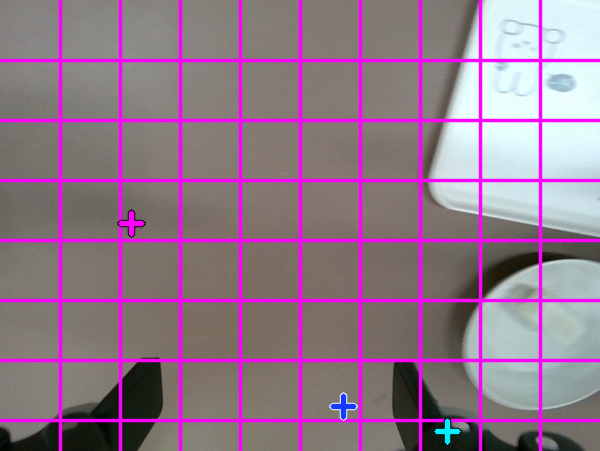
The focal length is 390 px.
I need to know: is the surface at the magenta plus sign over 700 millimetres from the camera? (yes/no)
no

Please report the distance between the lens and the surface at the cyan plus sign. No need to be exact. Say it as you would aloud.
one hundred one millimetres

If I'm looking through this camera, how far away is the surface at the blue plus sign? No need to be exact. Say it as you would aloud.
five hundred five millimetres

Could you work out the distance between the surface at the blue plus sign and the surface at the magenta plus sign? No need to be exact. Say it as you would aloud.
three hundred forty-seven millimetres

